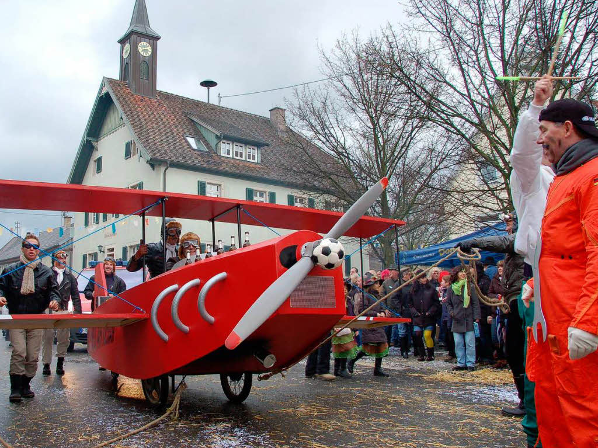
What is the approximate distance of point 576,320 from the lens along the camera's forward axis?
7.67ft

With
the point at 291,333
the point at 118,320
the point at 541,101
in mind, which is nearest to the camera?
the point at 541,101

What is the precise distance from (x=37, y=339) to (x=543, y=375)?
6260 mm

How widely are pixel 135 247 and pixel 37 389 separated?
20244 millimetres

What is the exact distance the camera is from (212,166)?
2938cm

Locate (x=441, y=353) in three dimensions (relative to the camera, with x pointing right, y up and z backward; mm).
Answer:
(3368, -3057, -13125)

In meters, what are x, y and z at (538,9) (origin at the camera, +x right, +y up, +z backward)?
(4.83, 4.32, -11.17)

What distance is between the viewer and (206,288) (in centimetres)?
498

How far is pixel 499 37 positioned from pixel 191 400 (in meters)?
10.1

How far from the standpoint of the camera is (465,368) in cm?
959

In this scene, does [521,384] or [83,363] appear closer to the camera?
[521,384]

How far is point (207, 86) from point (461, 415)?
115 feet

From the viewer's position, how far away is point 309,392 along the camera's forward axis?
7.35 metres

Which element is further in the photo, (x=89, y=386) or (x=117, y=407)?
(x=89, y=386)

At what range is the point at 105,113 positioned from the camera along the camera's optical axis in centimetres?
3281

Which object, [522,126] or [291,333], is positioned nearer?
[522,126]

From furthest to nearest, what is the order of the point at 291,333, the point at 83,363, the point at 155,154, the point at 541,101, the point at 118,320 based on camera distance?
the point at 155,154 > the point at 83,363 > the point at 118,320 > the point at 291,333 > the point at 541,101

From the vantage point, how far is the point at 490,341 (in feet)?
33.8

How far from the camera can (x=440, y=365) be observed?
10.4 meters

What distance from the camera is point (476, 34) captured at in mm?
12391

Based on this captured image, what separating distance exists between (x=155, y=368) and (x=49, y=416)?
47.7 inches

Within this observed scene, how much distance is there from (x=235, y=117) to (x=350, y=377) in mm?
29340

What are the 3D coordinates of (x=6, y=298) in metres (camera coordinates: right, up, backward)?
(-3.69, -0.94, -6.98)
